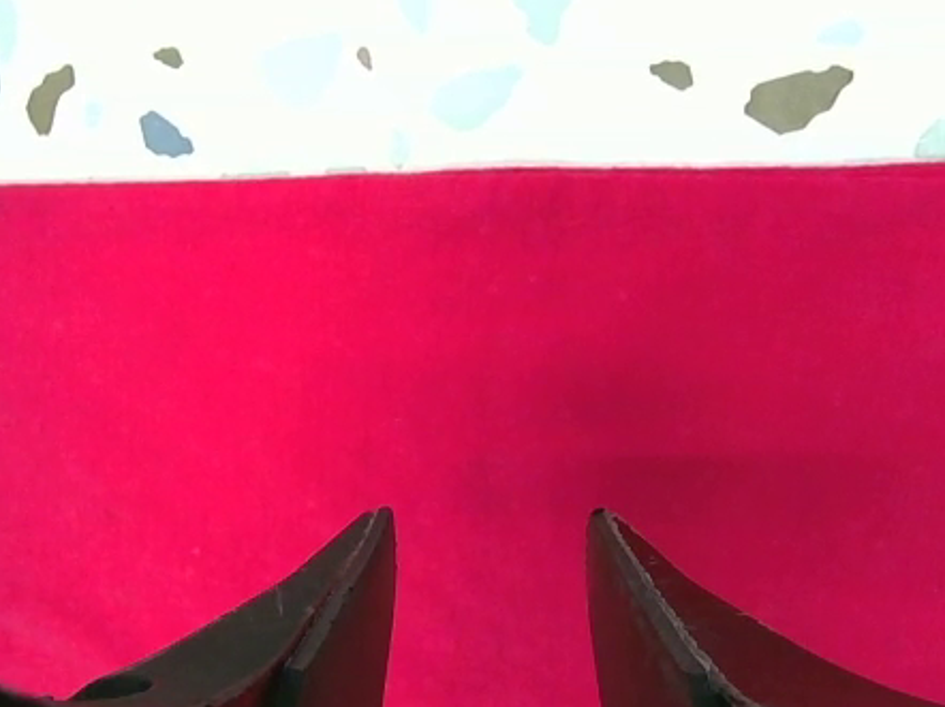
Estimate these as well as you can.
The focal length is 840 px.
right of the claw: the red cloth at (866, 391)? Write 1 for yes and 0 for no. 1
Along the direction of approach, how far does the red cloth lie ahead of the tips? About 3 centimeters
